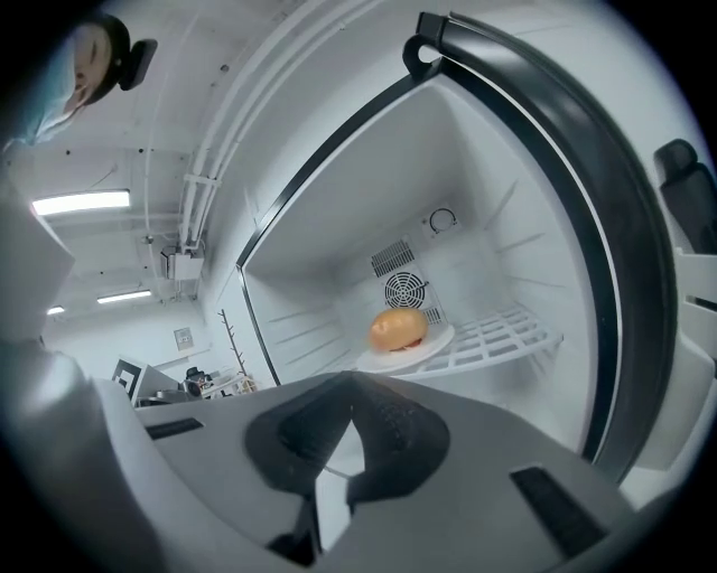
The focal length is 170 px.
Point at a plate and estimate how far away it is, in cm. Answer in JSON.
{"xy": [374, 363], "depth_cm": 23.9}
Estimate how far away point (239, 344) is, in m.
2.051
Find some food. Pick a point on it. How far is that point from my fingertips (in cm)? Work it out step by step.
Where the fingertips would meet: at (345, 367), depth ~ 10.7 cm
Food: at (397, 329), depth ~ 22.8 cm
Forward = object depth - fingertip depth = 22.8 - 10.7 = 12.1 cm
Right of the fingertips ~ 6.4 cm
Down from the fingertips ~ 0.4 cm
Distance = sqrt(forward**2 + right**2 + down**2) = sqrt(12.1**2 + 6.4**2 + 0.4**2) = 13.7 cm
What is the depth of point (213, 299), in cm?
256.6
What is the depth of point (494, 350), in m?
0.133
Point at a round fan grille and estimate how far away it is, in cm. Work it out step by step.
Position in the image: (404, 287)
Edges: (385, 289), (425, 289)
Size in the image = 425 - 385 = 40 px
Physical size ~ 7.9 cm
Depth = focal length * physical size / size in the image = 170 * 7.9 / 40 = 33.6 cm
